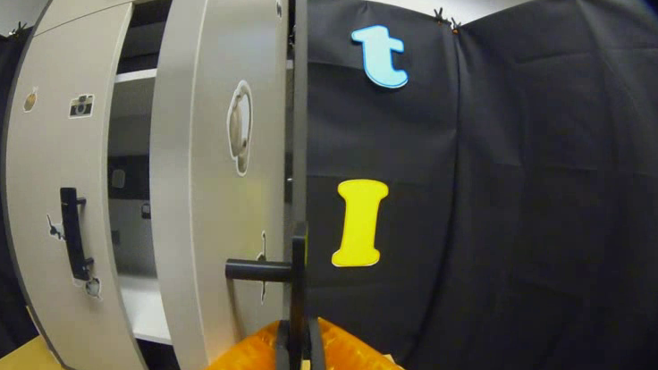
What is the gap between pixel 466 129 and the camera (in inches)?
29.07

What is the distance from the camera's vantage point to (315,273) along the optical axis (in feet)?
2.396

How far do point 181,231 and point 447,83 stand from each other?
2.867ft

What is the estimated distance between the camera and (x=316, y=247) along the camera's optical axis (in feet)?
2.366

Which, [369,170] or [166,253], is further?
[369,170]

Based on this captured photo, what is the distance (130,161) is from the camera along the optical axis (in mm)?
495

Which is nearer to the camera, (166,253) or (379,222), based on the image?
(166,253)

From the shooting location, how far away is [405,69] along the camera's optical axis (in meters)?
0.705

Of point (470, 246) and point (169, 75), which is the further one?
point (470, 246)

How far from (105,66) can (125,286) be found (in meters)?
0.549

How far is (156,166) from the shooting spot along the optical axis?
8.2cm

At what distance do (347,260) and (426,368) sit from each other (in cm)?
65.9

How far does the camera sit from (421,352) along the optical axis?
2.587 ft

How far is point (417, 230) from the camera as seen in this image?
760 mm

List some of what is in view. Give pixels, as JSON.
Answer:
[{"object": "black bar handle", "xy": [297, 283]}]

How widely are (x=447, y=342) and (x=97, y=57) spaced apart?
120.6cm

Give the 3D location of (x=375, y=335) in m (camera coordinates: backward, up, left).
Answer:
(-0.790, -0.583, -0.186)

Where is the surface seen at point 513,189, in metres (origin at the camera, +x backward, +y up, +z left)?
(-0.613, 0.000, -0.527)
